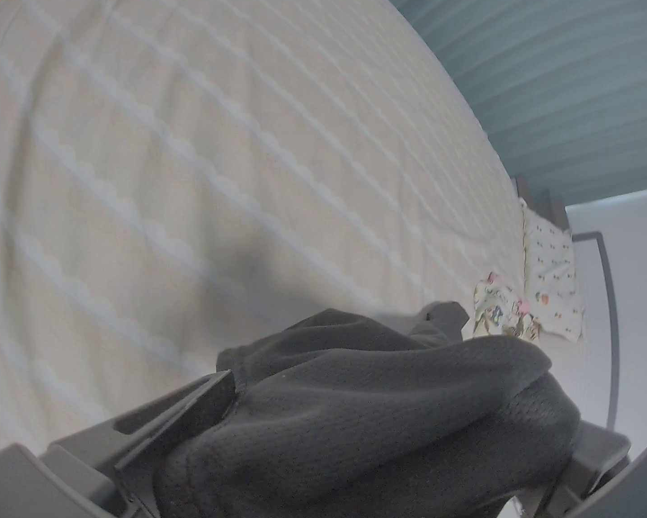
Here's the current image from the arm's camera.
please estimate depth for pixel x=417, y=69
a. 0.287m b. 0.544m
b.
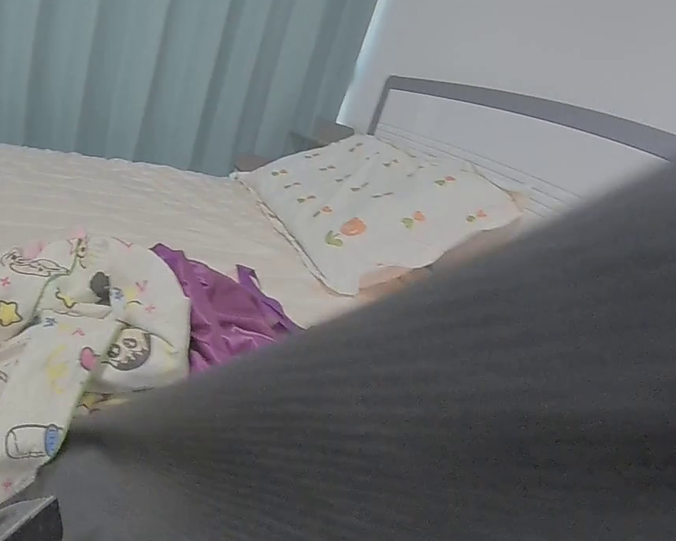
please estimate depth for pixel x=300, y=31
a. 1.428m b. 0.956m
a.
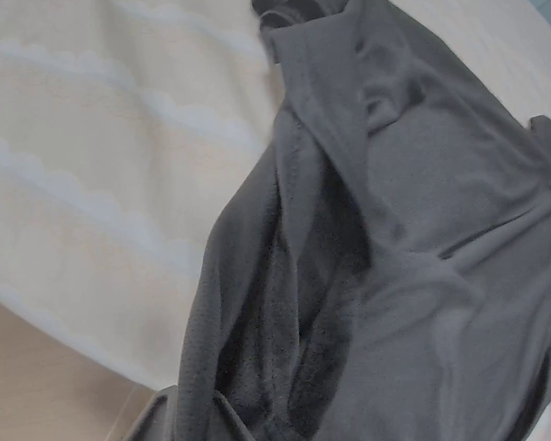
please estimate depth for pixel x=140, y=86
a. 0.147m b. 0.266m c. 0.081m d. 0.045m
a.
